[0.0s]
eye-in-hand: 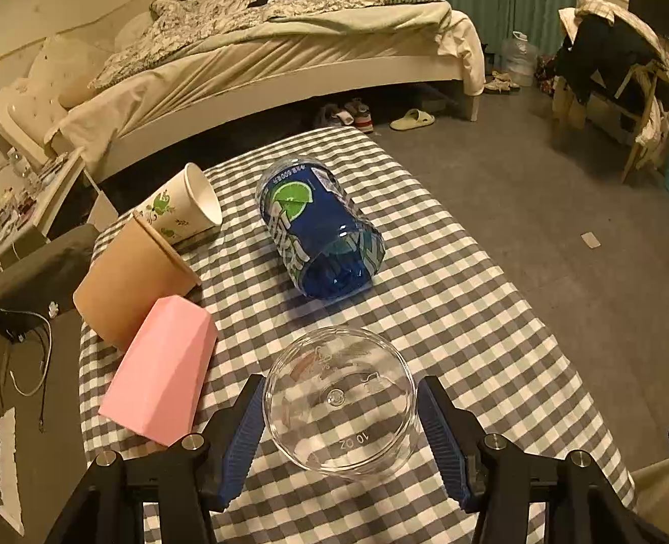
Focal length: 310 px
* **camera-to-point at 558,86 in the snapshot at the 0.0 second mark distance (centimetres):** 115.6
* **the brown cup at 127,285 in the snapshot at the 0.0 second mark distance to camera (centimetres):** 18.8
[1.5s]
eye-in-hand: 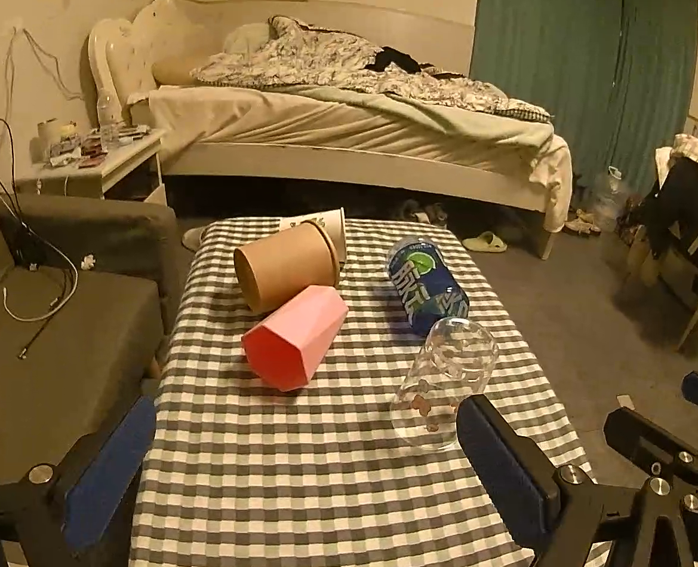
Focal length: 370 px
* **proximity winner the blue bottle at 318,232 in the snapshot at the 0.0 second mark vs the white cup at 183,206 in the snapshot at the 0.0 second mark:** blue bottle
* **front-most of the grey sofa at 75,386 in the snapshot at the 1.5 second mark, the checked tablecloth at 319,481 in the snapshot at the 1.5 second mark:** checked tablecloth
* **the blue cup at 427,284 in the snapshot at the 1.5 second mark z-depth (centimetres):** 36.5
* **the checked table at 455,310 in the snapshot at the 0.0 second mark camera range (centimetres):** 21.7
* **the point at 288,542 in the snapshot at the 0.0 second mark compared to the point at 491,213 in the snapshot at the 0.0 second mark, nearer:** point at 288,542 in the snapshot at the 0.0 second mark
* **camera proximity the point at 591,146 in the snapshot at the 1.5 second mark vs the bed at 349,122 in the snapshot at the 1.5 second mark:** bed at 349,122 in the snapshot at the 1.5 second mark
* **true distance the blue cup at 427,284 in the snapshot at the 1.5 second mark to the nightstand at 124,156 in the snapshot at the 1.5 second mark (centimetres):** 100.5
